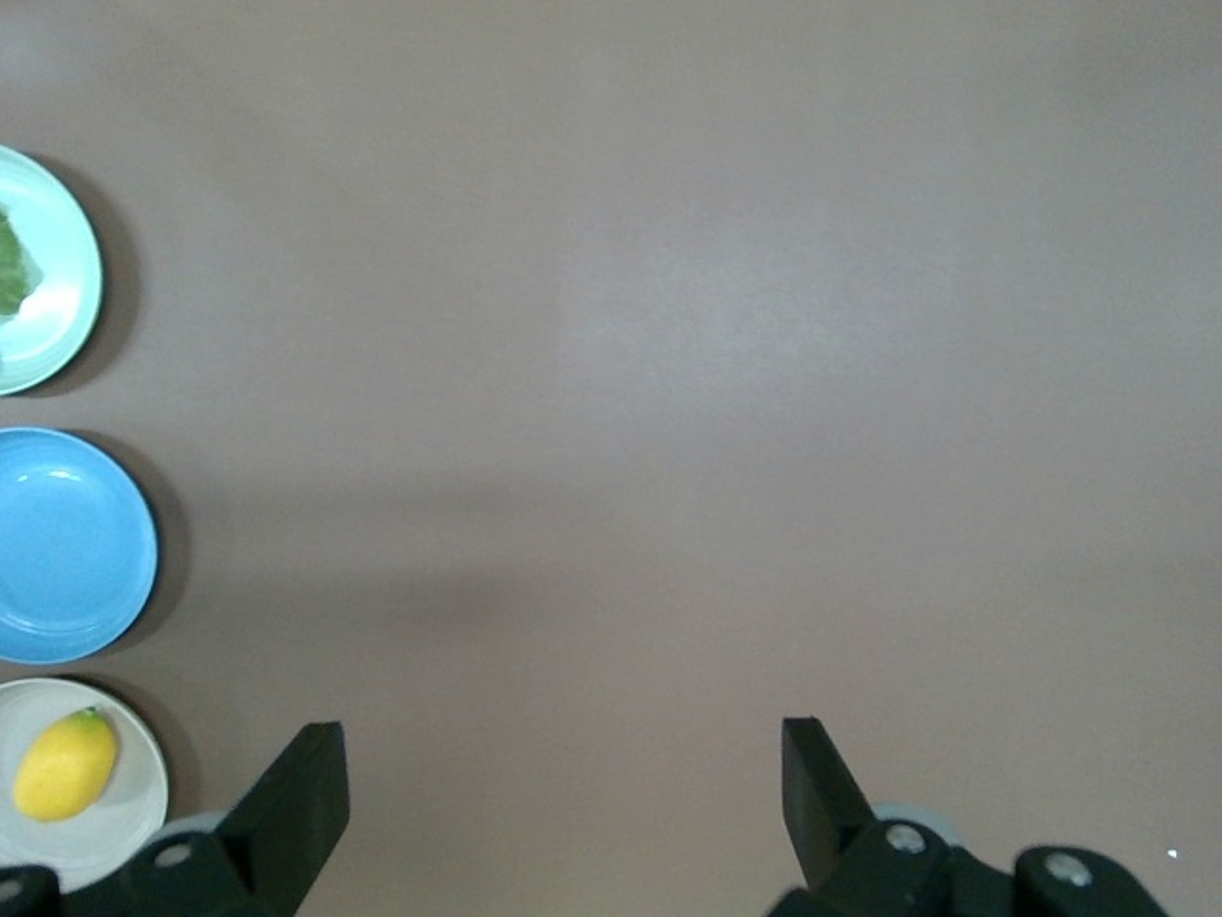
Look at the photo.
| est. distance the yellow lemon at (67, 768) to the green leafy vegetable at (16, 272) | 400 millimeters |
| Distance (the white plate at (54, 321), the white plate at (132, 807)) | 415 millimeters |
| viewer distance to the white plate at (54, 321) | 587 millimeters |
